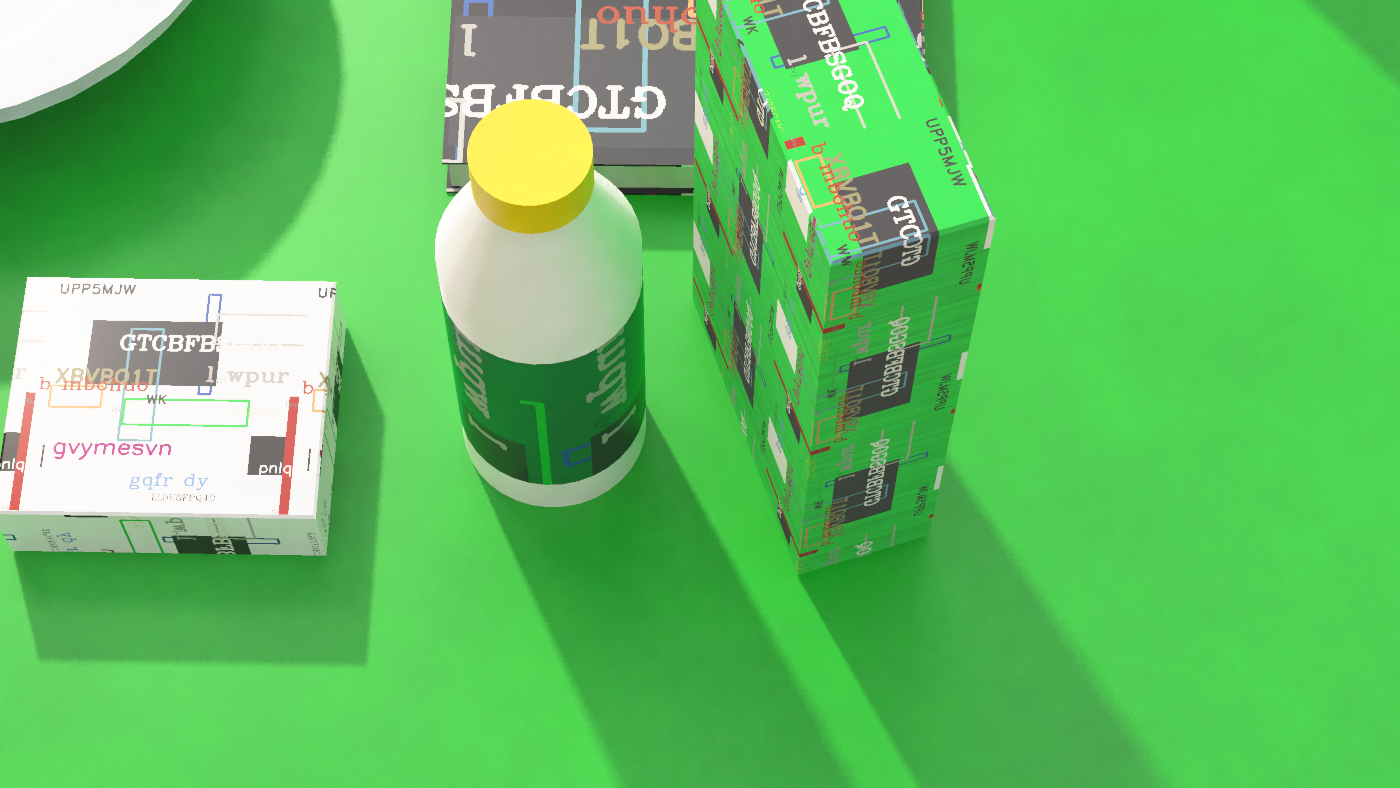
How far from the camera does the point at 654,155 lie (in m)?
0.775

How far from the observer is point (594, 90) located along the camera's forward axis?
785 mm

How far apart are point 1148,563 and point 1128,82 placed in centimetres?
16.2

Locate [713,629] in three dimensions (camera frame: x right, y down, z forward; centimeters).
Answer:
(0.4, 6.5, 72.5)

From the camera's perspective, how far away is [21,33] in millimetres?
809

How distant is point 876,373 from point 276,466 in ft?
0.594

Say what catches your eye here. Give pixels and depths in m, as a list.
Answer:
- box (173,416): 0.724 m

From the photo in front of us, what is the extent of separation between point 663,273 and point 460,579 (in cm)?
11.3

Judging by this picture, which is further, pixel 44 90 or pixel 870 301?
pixel 44 90

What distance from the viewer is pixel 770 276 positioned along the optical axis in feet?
2.123

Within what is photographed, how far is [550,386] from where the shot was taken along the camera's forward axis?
26.59 inches

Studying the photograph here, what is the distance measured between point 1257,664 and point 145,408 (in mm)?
315

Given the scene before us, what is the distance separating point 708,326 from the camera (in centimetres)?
75.8

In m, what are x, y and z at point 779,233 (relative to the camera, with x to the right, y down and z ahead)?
(0.019, -0.038, 0.622)

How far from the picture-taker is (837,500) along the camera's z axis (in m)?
0.694

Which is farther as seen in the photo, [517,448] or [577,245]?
[517,448]

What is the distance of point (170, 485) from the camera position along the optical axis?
714 millimetres
